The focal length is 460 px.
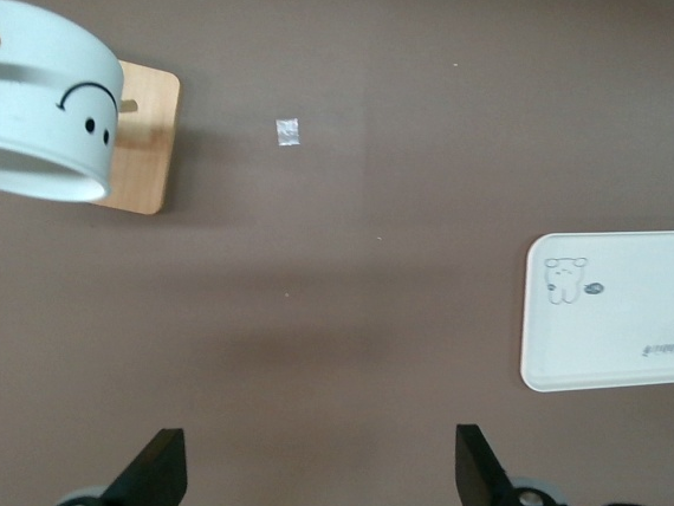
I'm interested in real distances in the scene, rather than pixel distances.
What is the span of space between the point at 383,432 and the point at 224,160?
16.03 inches

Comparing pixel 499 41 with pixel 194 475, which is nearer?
pixel 499 41

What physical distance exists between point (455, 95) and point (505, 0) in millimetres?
123

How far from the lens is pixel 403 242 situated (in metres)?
0.57

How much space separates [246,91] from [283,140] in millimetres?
67

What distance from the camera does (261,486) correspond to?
1.995 ft

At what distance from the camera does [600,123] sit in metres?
0.57

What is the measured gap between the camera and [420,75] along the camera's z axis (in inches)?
21.42

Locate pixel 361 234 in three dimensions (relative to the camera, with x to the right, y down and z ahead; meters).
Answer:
(0.030, -0.022, 0.568)

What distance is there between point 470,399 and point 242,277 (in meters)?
0.35

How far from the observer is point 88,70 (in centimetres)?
26.8

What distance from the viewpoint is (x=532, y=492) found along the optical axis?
0.339ft

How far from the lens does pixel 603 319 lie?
61.4 cm

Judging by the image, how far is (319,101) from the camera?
1.771 feet

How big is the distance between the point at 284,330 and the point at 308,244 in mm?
113

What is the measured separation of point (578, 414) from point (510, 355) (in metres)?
0.14

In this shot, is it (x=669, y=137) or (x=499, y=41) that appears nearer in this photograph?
(x=499, y=41)

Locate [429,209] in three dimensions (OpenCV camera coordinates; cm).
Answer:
(11.6, -5.4, 57.1)

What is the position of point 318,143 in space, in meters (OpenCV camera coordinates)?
(-0.021, -0.129, 0.547)

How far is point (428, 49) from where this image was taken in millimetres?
540

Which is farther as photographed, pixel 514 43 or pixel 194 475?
pixel 194 475
